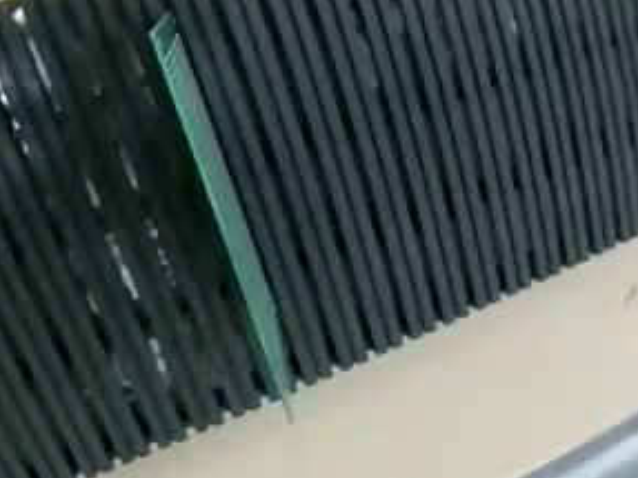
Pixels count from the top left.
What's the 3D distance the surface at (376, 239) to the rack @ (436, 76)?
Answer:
6.6 cm.
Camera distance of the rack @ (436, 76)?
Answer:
30.1 cm.
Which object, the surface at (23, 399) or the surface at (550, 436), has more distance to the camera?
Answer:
The surface at (550, 436).
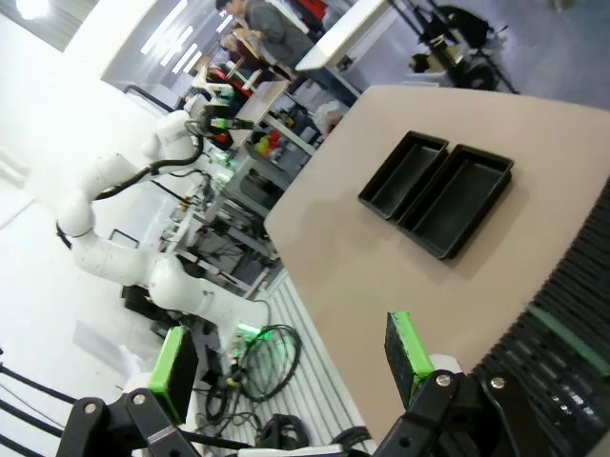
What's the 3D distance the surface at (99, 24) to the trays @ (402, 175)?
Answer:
406.6 cm.
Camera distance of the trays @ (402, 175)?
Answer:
68.8 cm.
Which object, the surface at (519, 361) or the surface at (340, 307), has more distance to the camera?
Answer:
The surface at (340, 307).
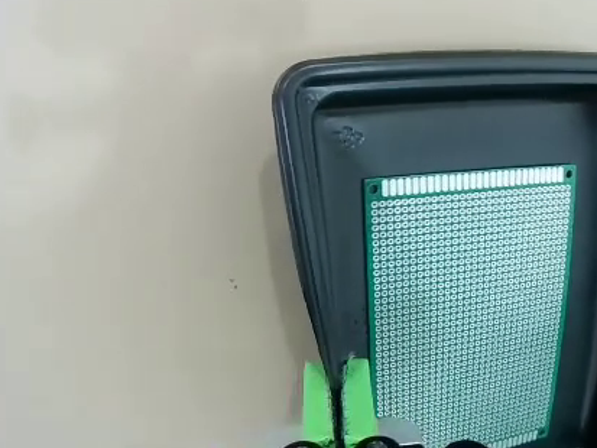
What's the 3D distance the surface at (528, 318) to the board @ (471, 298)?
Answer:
2.7 cm.
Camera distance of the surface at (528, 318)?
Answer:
17.8 cm.
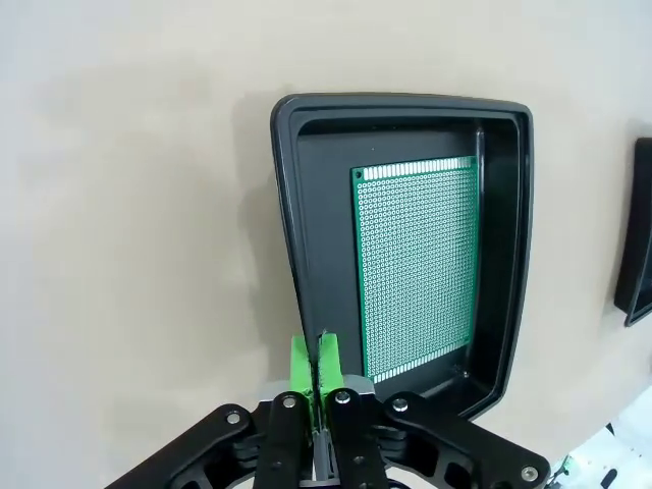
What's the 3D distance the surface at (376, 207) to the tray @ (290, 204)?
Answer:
5.7 cm.
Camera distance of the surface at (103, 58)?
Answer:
12.5 cm.
